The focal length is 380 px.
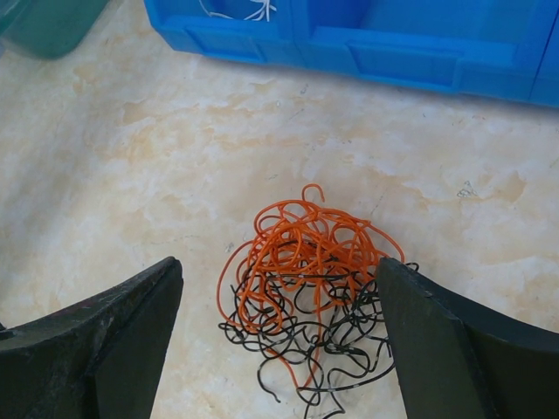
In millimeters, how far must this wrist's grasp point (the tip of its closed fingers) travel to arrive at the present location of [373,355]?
118

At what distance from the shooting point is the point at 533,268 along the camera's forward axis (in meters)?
0.209

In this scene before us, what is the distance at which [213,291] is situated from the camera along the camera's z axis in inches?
11.29

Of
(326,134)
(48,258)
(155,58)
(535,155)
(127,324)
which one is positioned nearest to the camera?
(127,324)

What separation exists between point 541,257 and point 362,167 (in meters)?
0.124

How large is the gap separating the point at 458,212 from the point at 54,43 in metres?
0.495

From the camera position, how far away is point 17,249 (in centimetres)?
39.7

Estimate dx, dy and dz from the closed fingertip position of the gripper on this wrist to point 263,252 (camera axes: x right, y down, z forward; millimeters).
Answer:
(-11, 7, 105)

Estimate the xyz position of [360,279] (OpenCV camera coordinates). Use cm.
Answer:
(5.2, 4.5, 23.9)

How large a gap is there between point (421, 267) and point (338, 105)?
0.467 feet

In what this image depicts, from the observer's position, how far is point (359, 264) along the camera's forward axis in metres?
0.240

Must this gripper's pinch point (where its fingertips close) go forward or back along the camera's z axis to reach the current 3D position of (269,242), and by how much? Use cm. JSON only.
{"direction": "forward", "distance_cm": 10.6}

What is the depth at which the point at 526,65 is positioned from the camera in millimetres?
195

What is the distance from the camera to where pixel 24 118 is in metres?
0.477

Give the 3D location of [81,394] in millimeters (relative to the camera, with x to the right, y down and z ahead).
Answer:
(-40, 38, 77)

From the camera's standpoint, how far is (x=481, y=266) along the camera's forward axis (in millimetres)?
220

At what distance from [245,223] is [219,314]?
2.78 inches

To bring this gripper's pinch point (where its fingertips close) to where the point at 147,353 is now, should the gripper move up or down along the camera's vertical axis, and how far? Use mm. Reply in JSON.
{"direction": "down", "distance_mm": 21}

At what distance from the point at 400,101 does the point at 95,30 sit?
406mm

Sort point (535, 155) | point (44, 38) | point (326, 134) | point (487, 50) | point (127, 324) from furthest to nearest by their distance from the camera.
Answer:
1. point (44, 38)
2. point (326, 134)
3. point (535, 155)
4. point (487, 50)
5. point (127, 324)

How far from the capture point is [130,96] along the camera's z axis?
1.336ft

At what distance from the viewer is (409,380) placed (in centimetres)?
11.2

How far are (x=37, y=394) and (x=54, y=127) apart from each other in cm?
45.7

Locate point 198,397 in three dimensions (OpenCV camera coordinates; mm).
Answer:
(-56, 131, 263)

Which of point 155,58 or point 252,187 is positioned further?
point 155,58

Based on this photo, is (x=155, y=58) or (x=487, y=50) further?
(x=155, y=58)

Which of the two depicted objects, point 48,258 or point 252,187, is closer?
point 252,187
